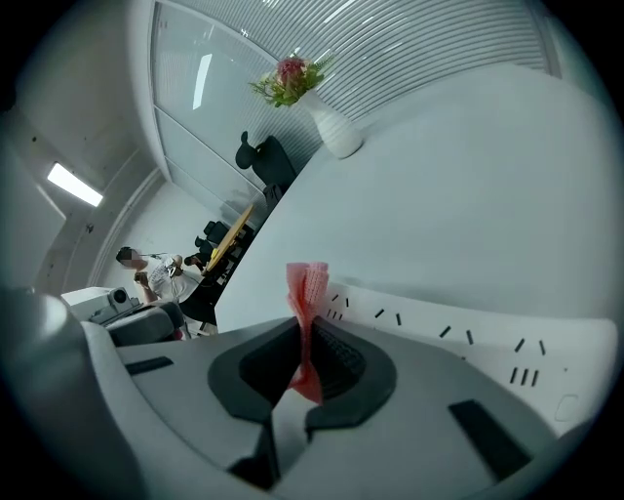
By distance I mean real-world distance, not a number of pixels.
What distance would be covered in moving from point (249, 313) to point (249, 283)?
0.335 ft

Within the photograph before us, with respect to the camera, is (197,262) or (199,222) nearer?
(197,262)

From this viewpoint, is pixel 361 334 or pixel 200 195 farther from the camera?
pixel 200 195

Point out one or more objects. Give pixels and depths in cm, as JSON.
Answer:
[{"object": "folded pink cloth", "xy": [307, 293], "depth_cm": 9.7}]

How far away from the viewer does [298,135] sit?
83.0 cm

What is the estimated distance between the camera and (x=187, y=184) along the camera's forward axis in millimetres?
2321

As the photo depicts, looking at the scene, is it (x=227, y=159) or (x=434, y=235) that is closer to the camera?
(x=434, y=235)

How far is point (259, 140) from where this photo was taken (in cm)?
97.5

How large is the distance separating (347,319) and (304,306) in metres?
0.039

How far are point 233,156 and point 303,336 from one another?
5.547ft

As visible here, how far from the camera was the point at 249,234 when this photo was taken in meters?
2.093

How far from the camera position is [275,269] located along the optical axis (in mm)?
309

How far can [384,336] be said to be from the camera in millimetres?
71

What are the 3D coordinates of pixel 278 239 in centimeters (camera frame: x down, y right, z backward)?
(-2.0, -8.1, -38.9)

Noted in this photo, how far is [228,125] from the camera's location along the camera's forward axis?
91.3cm

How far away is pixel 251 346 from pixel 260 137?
1.299 meters

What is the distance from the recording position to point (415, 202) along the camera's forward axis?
150 mm

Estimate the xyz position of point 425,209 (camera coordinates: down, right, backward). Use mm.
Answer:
(-42, 131, -136)
